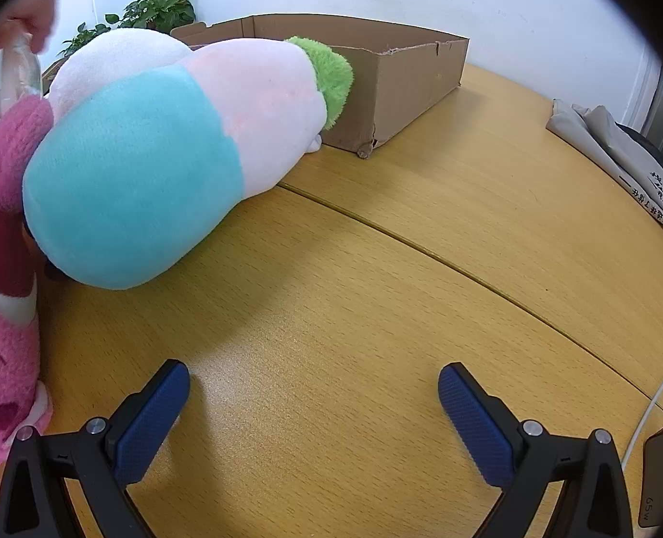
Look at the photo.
Next: the point at (x=206, y=438) or the point at (x=515, y=178), which is closer to the camera? point at (x=206, y=438)
Tell me the distance from the viewpoint to the point at (x=350, y=135). Give it in cm. Leave out the unit. 20.0
the camera and the point at (x=112, y=152) less than 20 cm apart? yep
